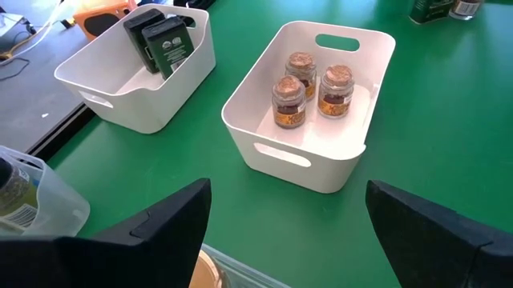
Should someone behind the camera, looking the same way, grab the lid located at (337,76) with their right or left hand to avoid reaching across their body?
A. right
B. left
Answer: A. right
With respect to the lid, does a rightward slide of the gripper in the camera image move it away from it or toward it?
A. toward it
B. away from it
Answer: A. toward it
